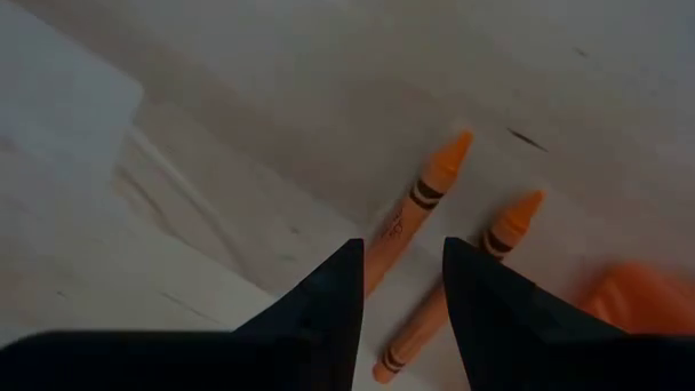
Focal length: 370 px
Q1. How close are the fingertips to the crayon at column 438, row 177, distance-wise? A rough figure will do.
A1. Roughly 1 in.

